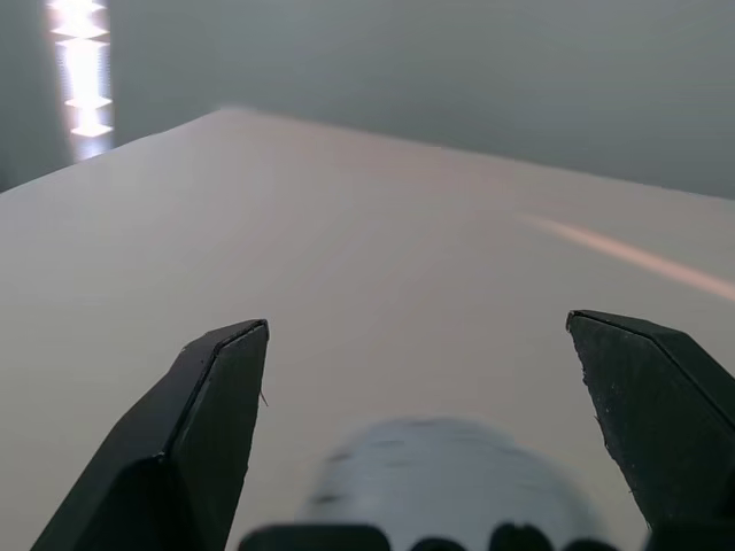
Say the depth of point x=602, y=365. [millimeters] Estimated at 92 mm.
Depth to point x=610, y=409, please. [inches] I'd say 3 in.
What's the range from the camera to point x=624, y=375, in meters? 0.08 m or so.
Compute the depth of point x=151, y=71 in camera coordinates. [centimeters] The depth is 84 cm.
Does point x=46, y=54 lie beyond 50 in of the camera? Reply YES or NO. NO.
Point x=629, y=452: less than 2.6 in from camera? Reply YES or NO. NO.
